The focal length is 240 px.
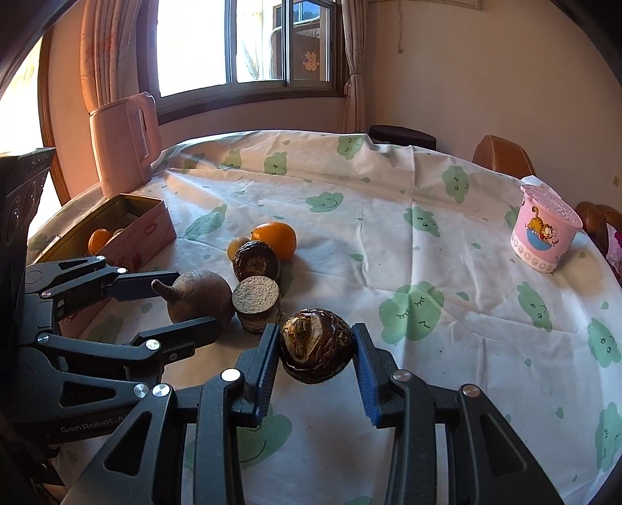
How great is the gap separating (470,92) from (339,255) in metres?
2.378

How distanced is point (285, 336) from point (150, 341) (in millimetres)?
65

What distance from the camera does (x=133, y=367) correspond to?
0.247 feet

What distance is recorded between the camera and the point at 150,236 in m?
0.210

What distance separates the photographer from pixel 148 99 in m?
0.292

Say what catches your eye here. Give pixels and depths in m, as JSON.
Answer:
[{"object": "cut fruit", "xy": [317, 349], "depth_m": 0.097}]

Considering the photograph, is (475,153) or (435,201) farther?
(475,153)

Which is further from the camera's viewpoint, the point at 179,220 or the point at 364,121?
the point at 364,121

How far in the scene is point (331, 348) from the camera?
9.7cm

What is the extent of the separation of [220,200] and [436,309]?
287mm

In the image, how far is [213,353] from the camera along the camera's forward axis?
0.143 meters

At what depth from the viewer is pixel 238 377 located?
2.95 inches

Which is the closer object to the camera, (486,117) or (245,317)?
(245,317)

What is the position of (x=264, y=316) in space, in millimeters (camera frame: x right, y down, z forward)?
(-30, 30, 142)

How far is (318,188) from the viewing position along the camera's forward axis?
326 millimetres

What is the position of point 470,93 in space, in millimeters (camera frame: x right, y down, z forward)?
(1413, -1571, 1355)

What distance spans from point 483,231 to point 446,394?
27.4 centimetres

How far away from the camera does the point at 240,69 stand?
1.110 meters
